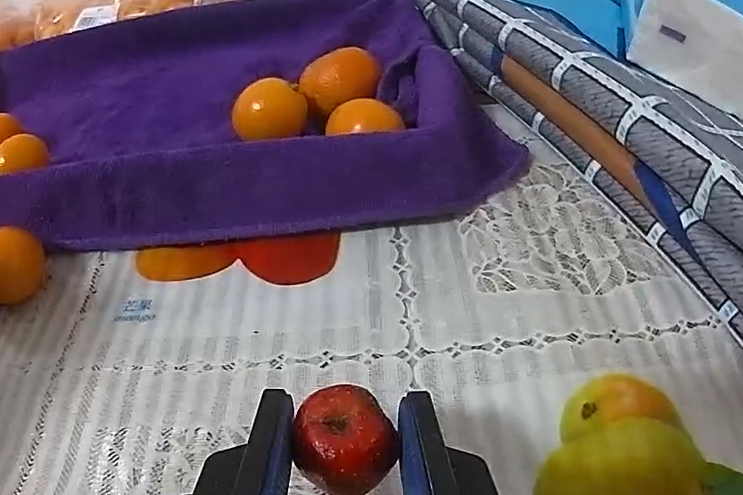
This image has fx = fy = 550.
Quick one: is the tray located at x=194, y=196 farther from the lens than the small red apple, or closer?
farther
Pretend the robot grabs the small red apple and brings it to the blue tissue pack. Does the gripper carry it left or right in the frame?
right
To get the tray located at x=194, y=196 over to the small red apple, would it have to go right or left in the image?
right
to bring the blue tissue pack to the small red apple, closer to camera or farther from camera?
closer
Image-space vertical direction needed to move the small red apple onto the blue tissue pack: up or down?
up
Vertically in the image, from the tray located at x=194, y=196 to the small red apple: up or down?
down
